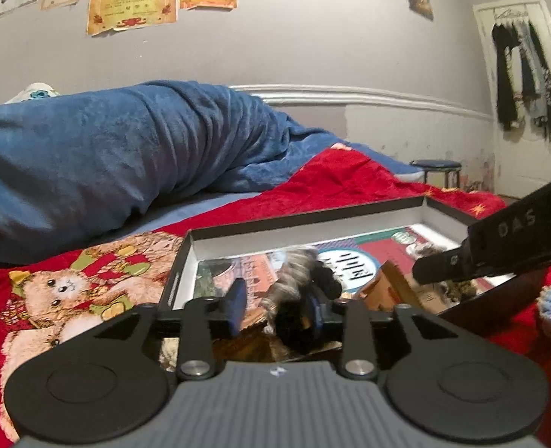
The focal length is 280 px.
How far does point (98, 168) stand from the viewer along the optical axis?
0.396 metres

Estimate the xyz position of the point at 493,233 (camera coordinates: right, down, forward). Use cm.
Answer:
(10.2, 0.5, 10.3)

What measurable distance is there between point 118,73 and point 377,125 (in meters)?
1.299

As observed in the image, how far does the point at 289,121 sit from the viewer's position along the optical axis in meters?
0.874

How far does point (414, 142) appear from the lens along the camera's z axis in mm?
1564

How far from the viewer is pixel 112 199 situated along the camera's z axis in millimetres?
437

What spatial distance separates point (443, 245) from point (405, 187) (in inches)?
10.60

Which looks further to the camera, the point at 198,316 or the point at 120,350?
the point at 198,316

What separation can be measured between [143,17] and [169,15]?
0.109 metres

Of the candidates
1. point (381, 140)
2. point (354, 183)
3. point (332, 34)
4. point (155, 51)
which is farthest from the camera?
point (381, 140)

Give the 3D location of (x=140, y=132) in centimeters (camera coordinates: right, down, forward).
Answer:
(-24.7, -16.5, 44.9)

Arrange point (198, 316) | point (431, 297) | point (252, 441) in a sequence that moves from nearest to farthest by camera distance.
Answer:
point (252, 441) → point (198, 316) → point (431, 297)

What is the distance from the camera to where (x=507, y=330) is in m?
0.148

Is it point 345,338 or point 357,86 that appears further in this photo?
point 357,86

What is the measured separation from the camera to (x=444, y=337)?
0.070 m

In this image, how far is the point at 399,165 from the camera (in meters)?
0.679

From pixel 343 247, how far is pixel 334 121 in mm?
1125

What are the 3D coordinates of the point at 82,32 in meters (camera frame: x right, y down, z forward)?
(-0.774, -0.757, 0.719)

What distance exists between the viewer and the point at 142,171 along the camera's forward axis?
477mm

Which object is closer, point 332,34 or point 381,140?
point 332,34

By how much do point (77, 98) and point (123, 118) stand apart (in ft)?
0.340

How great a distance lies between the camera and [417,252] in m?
0.280

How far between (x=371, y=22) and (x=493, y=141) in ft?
6.266
